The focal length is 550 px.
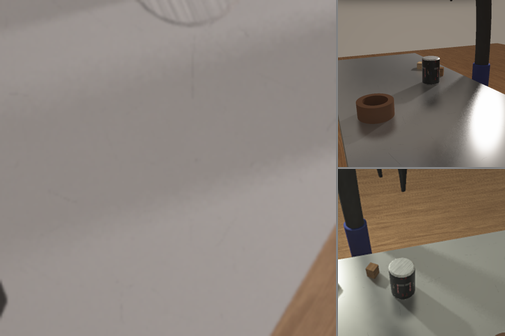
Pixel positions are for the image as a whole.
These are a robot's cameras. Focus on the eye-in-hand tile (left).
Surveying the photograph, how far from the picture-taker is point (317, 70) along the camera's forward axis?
0.434 m

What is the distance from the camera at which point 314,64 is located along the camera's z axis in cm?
43.2

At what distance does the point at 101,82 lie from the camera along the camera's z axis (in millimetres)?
485

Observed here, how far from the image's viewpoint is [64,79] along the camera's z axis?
1.611 feet

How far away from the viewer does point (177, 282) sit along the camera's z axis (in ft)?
1.963

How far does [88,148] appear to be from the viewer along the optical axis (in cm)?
52.6
